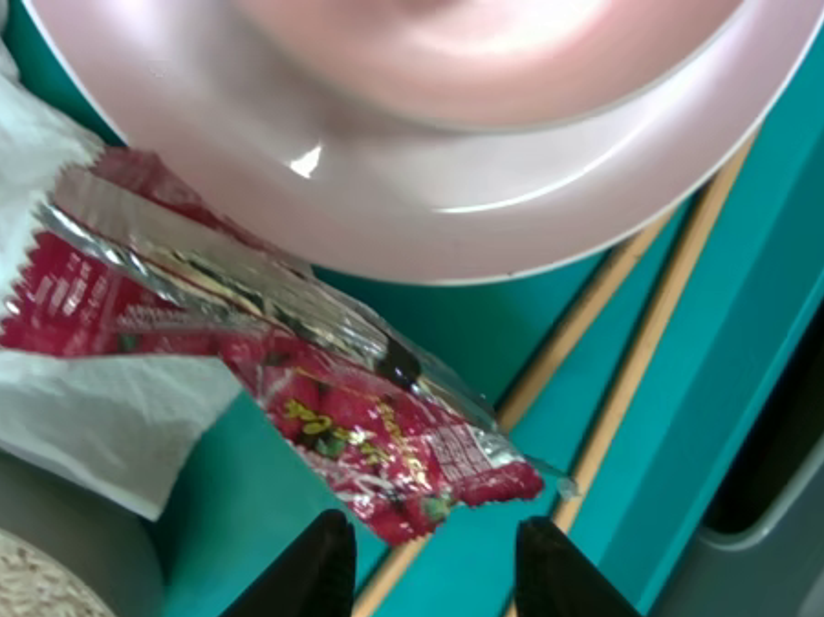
<question>Lateral offset, tool tip to the teal serving tray at (x=771, y=275)?
Options: right by 10 cm | left by 10 cm</question>
<answer>right by 10 cm</answer>
<question>What distance along the pointing axis separates the jaws from the teal serving tray at (x=771, y=275)?
Options: 19 cm | 10 cm</question>
<answer>10 cm</answer>
<question>Left or right of the gripper: the small red printed snack wrapper at (x=271, y=376)?
Options: right | left</question>
<answer>left</answer>
<question>Along the approach axis, how far is the small red printed snack wrapper at (x=271, y=376) ahead of the jaws?
Options: 20 cm | 11 cm | 6 cm | 3 cm</question>
<answer>6 cm</answer>
